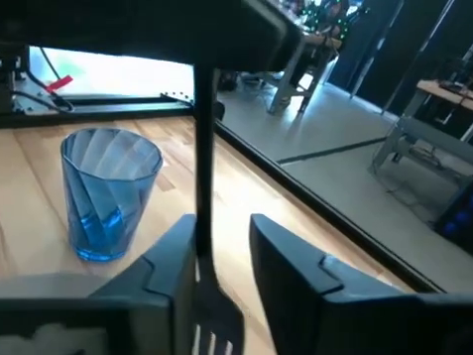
1. Relative to the gripper, is the blue faceted cup at (x=112, y=160) on the left? (Y/N)
Y.
2. Forward gap along the gripper's pointing direction between gripper tips and the blue faceted cup at (x=112, y=160)?
Looks like 21 cm.
